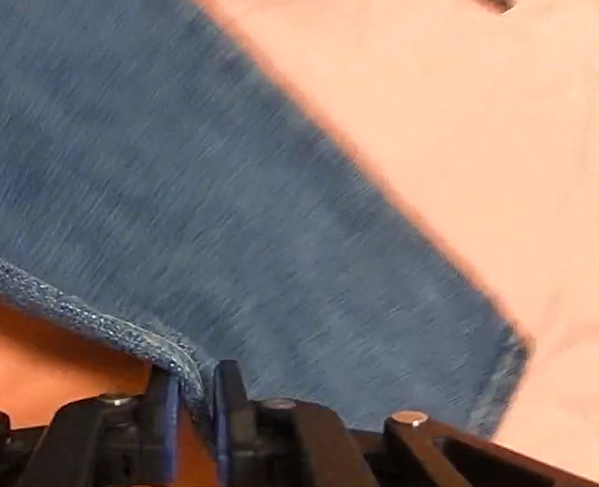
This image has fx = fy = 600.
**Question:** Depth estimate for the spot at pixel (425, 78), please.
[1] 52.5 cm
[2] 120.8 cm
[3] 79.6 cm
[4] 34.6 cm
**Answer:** 4

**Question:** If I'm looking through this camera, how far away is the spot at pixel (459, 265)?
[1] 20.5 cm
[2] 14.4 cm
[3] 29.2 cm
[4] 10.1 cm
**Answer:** 3

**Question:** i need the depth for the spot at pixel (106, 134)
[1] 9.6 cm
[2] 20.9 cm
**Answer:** 2

